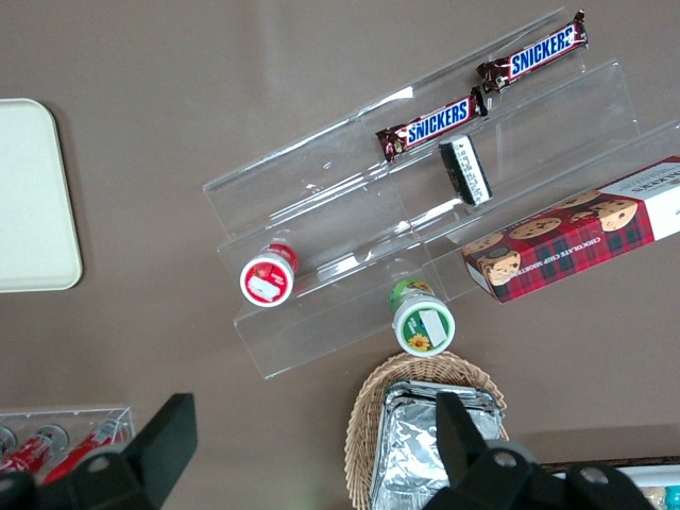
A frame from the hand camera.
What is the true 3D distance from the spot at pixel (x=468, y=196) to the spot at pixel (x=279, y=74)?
11.3 in.
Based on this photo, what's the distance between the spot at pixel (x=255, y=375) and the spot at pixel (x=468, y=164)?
17.0 in.
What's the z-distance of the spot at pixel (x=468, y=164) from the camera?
16.5 in.
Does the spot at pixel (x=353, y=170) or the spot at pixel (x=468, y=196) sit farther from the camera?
The spot at pixel (x=353, y=170).
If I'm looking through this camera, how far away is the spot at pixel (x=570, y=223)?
14.7 in.
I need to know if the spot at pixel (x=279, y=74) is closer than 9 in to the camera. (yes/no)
No.
